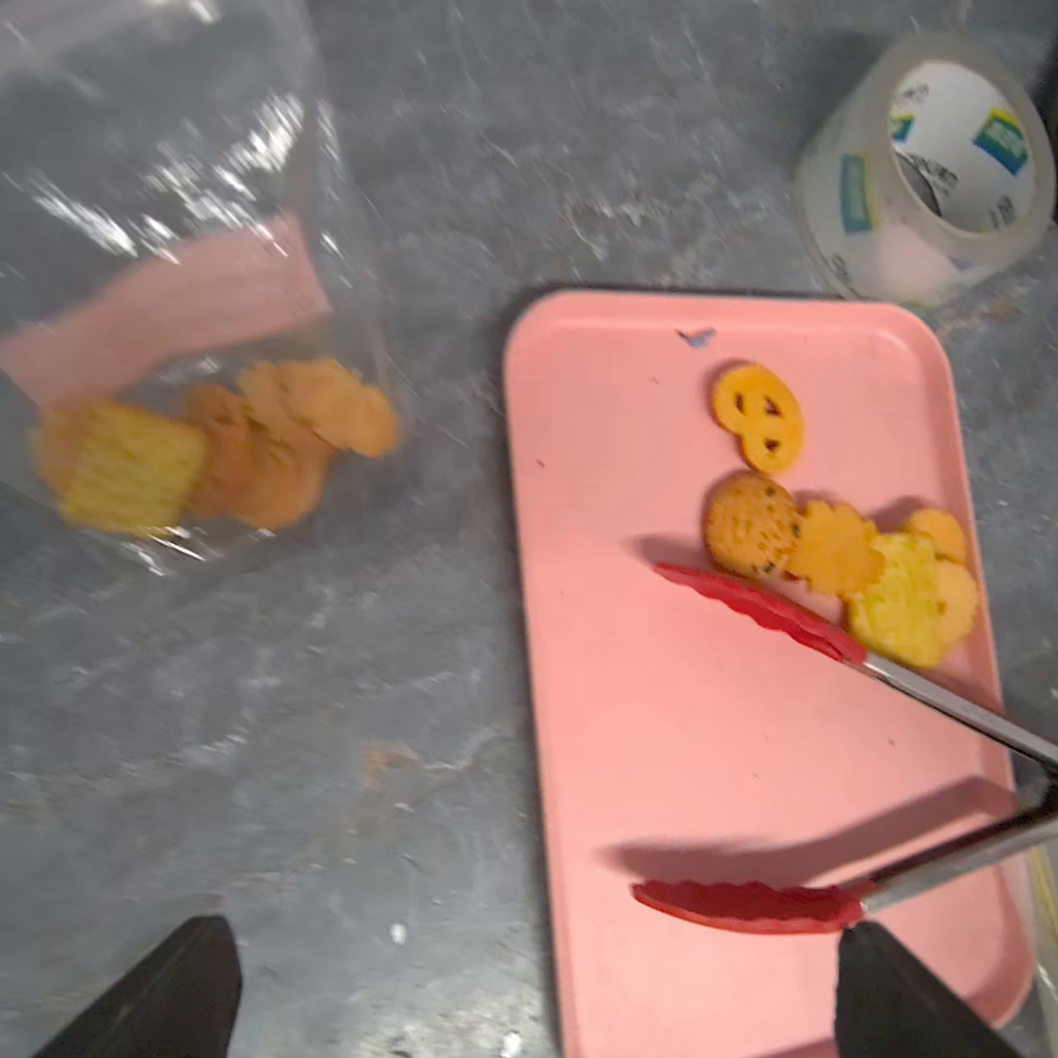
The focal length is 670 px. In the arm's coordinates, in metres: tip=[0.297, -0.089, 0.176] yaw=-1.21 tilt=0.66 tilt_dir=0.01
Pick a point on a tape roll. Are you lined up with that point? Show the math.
Tape roll: pixel (929, 135)
Where the gripper would land, going straight down: (415, 790)
Error right in the picture ≈ 0.244 m
Error up in the picture ≈ 0.289 m
Picture right, in the arm's axes = (cos(yaw), sin(yaw)) = (cos(-1.21), sin(-1.21)) = (0.353, -0.936)
Picture up, in the arm's axes = (-sin(yaw), cos(yaw)) = (0.936, 0.353)
Move = error right · picture right + error up · picture up = 0.244 · (0.353, -0.936) + 0.289 · (0.936, 0.353) = (0.357, -0.126) m
New position = tip + move = (0.297, -0.089) + (0.357, -0.126) = (0.654, -0.215) m
Length of the move = √(0.357² + (-0.126)²) = 0.379 m
Lined up (within 0.02 m)? 0.379 ≥ 0.02, so no
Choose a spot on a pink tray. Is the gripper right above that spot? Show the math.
Pink tray: pixel (730, 763)
Where the gripper would land, going straight down: (415, 790)
Error right in the picture ≈ 0.132 m
Error up in the picture ≈ 0.006 m
Picture right, in the arm's axes = (cos(yaw), sin(yaw)) = (cos(-1.21), sin(-1.21)) = (0.353, -0.936)
Picture up, in the arm's axes = (-sin(yaw), cos(yaw)) = (0.936, 0.353)
Move = error right · picture right + error up · picture up = 0.132 · (0.353, -0.936) + 0.006 · (0.936, 0.353) = (0.052, -0.121) m
New position = tip + move = (0.297, -0.089) + (0.052, -0.121) = (0.349, -0.210) m
Length of the move = √(0.052² + (-0.121)²) = 0.132 m
Lined up (within 0.02 m)? 0.132 ≥ 0.02, so no
